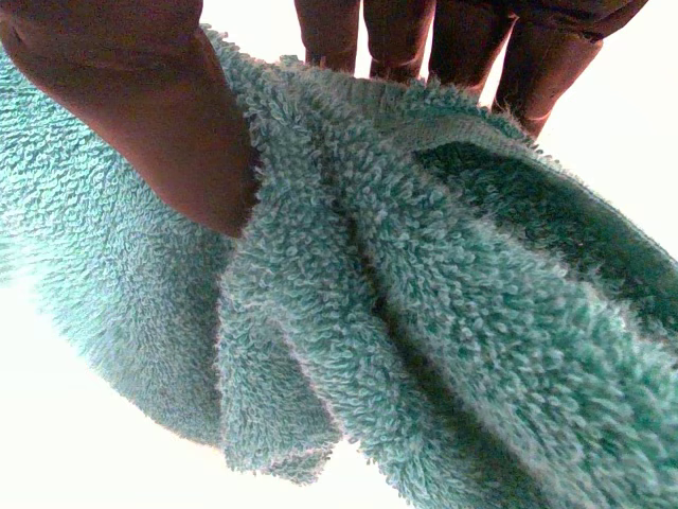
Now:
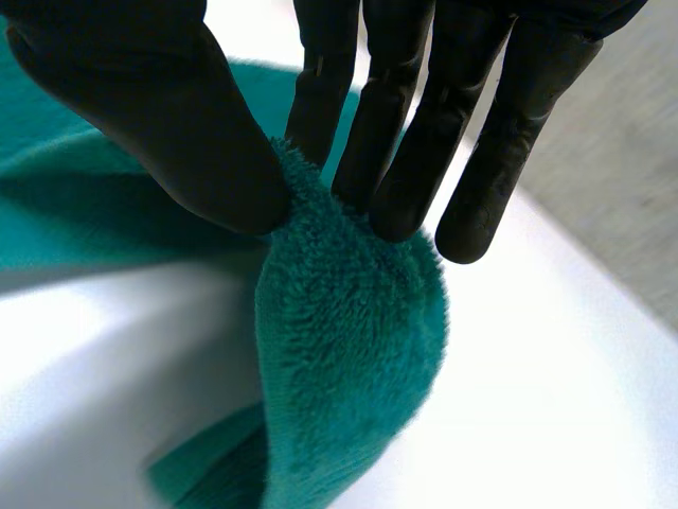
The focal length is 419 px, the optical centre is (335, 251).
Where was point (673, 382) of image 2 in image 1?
out of view
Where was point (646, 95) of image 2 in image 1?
out of view
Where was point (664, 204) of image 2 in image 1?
out of view
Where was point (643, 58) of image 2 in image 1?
out of view
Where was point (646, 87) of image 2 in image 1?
out of view
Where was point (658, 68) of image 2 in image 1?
out of view
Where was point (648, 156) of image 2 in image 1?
out of view
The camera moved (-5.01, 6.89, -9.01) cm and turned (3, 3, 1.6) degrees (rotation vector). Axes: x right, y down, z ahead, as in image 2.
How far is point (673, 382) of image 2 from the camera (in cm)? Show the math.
Match in image 1: out of view, so can't triangulate
Depth by eye ≈ 47.9 cm
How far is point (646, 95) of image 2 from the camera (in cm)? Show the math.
Match in image 1: out of view, so can't triangulate
Depth by eye ≈ 54.7 cm
